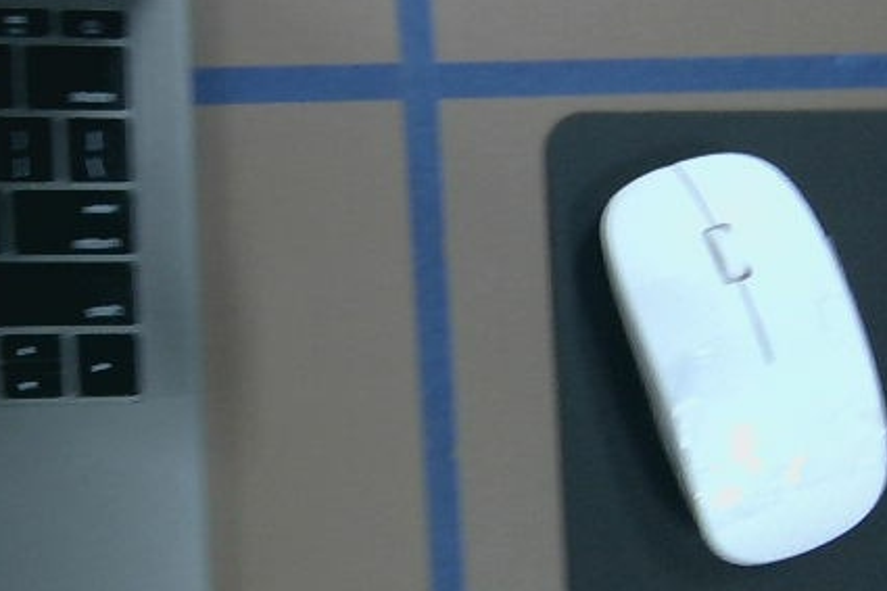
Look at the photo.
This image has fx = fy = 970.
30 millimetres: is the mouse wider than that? yes
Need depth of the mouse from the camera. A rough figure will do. 259 millimetres
